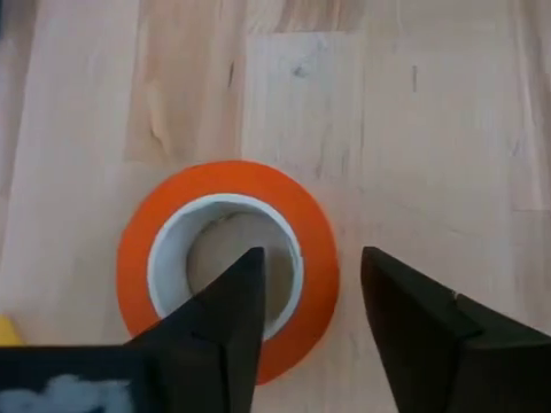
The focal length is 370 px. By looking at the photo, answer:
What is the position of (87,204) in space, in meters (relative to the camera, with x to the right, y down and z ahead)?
(-0.064, -0.001, 0.130)

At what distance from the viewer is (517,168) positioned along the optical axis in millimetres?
113

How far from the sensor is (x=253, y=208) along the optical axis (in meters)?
0.099

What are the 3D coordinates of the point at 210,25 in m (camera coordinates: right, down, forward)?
(-0.023, -0.065, 0.134)

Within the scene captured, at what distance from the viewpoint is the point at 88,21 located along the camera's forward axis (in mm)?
140

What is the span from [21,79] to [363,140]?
0.127 meters

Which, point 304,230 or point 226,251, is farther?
point 226,251

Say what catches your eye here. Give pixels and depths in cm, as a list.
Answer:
- red-orange tape roll [150, 264]: 9.5 cm

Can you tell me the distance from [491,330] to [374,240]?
2.21 inches

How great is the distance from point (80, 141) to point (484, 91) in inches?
5.44

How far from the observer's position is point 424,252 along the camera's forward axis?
113mm

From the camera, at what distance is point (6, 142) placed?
0.450 feet

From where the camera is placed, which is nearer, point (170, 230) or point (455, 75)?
point (170, 230)

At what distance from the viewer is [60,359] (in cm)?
3.4

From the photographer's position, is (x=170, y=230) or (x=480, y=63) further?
(x=480, y=63)

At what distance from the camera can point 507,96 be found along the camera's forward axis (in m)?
0.117

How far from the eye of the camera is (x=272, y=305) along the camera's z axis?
0.361 ft

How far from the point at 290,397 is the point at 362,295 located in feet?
0.123
